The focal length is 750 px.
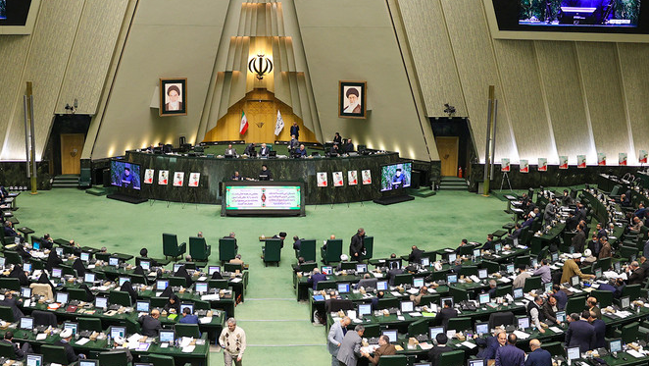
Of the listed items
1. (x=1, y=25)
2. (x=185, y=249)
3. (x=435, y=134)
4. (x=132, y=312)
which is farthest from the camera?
(x=435, y=134)

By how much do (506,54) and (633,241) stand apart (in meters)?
12.5

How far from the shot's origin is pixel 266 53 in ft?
125

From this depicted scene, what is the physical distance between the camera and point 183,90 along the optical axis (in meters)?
34.4

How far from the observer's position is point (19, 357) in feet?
39.9

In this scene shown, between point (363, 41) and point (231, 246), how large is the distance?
49.3 ft

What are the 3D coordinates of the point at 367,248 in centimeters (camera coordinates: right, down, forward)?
(118, 183, 2120)

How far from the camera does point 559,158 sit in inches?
1332

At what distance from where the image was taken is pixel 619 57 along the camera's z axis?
31.3m

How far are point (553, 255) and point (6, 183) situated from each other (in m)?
23.2

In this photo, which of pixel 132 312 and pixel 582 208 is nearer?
pixel 132 312

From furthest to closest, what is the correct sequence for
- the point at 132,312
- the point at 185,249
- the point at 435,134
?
the point at 435,134, the point at 185,249, the point at 132,312

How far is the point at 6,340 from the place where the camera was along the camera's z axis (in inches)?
489

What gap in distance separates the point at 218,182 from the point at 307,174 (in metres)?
3.51

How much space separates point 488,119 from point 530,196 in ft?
17.0

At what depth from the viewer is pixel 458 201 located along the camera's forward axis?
3123 centimetres

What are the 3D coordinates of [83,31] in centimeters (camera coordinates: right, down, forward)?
(-993, -623, 3009)

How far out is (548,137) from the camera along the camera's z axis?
33.7 meters

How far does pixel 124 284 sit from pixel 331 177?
14947 mm

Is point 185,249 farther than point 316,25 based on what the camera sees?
No

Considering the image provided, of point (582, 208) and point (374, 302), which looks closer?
point (374, 302)

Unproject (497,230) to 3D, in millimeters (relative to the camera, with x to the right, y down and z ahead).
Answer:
(5731, 1549, 25486)

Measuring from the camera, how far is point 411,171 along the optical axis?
32716 millimetres
